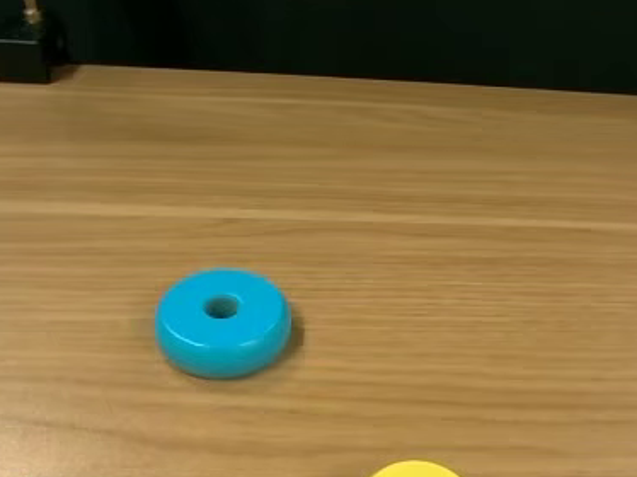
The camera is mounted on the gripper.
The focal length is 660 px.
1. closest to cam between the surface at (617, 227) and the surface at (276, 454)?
surface at (276, 454)
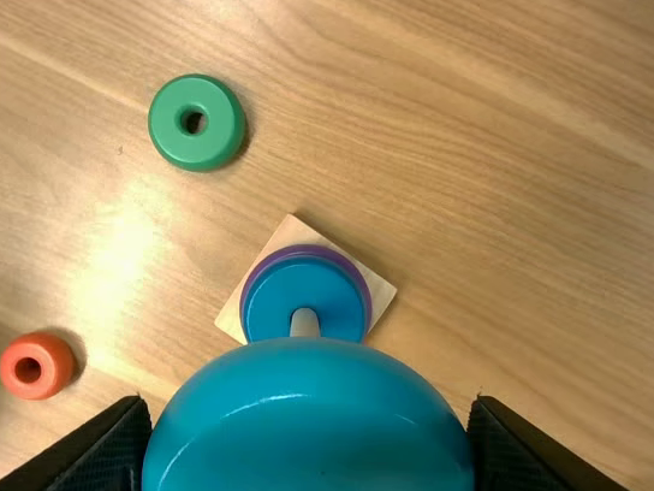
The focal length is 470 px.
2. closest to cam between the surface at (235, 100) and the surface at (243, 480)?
surface at (243, 480)
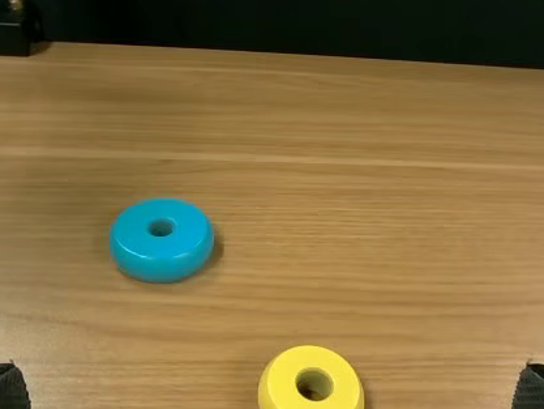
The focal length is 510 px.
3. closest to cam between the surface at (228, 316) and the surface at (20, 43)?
surface at (228, 316)
